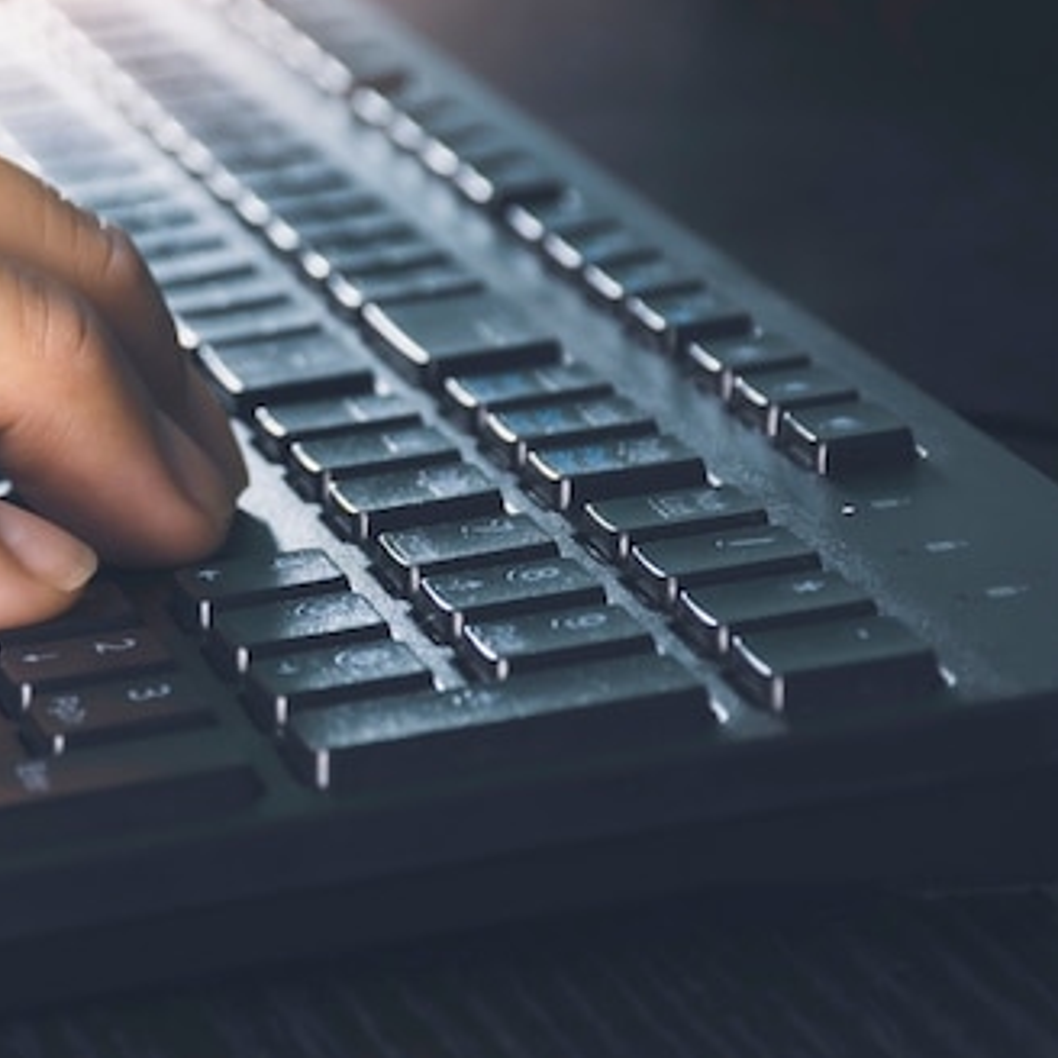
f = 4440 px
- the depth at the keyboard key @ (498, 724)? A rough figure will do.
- about 366 millimetres
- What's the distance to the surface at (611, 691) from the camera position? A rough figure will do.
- about 369 millimetres
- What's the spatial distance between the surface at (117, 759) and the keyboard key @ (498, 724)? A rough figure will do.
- about 31 millimetres
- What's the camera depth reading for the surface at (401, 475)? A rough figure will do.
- about 413 millimetres
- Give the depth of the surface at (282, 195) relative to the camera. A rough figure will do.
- about 498 millimetres
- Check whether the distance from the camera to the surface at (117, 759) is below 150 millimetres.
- no
